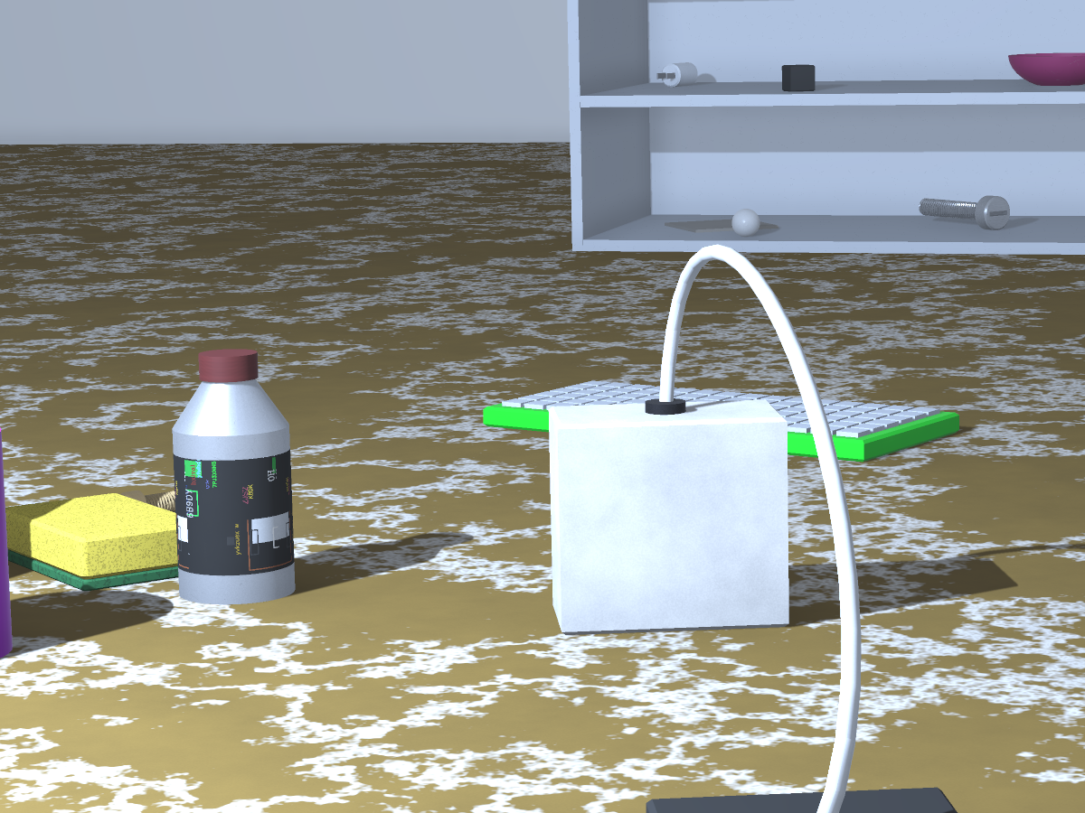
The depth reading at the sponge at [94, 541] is 1.48 meters.
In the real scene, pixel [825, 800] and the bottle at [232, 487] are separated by 0.56 meters, point to point.
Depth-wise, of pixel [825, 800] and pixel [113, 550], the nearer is pixel [825, 800].
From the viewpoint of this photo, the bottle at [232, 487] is 1.43 meters away.
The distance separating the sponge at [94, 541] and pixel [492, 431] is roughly 0.52 meters.
